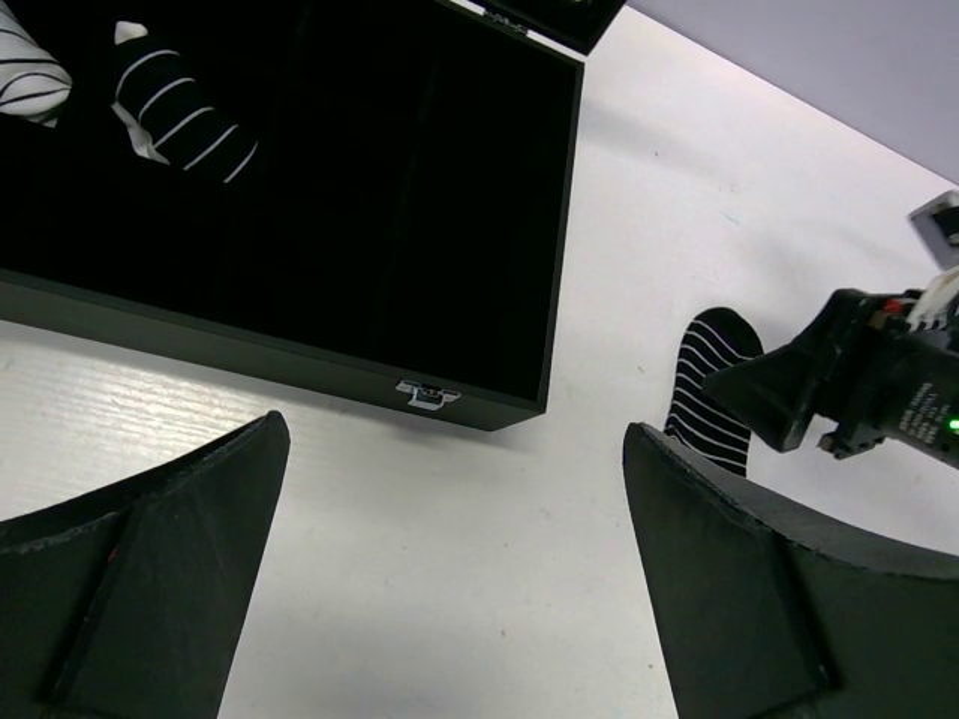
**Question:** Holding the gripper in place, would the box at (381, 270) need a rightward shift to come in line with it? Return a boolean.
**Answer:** True

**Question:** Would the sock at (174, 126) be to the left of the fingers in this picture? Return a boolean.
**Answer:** True

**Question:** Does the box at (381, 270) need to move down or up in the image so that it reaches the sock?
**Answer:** Up

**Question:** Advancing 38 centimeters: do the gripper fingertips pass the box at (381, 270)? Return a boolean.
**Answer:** True

